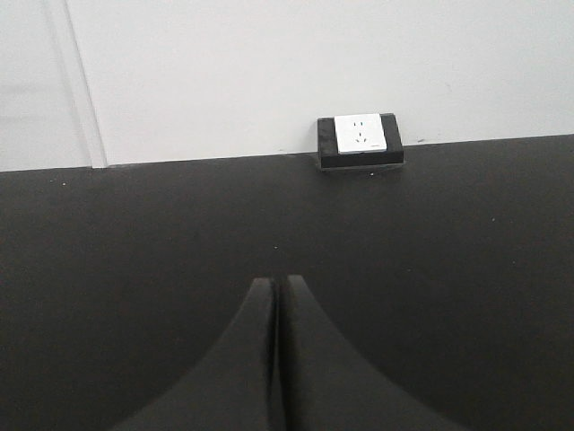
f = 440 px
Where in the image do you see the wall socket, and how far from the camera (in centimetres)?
(360, 136), 79 centimetres

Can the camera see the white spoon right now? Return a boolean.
false

